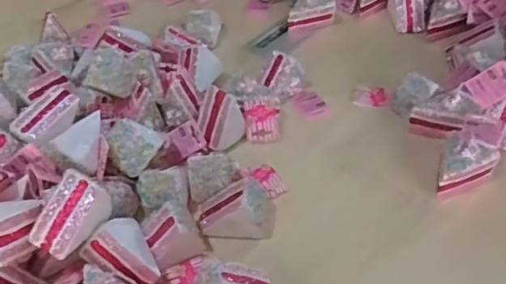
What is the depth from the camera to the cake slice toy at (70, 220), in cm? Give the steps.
Edge pixels: (96, 181), (48, 253)
Physical size parallel to the image plane ≈ 9.5 cm
Size in the image = √((96 − 48)² + (253 − 181)²) = 87 px
Focal length ≈ 530 px
Depth = focal length × physical size ÷ size in the image = 530 × 9.5 ÷ 87 = 57.9 cm
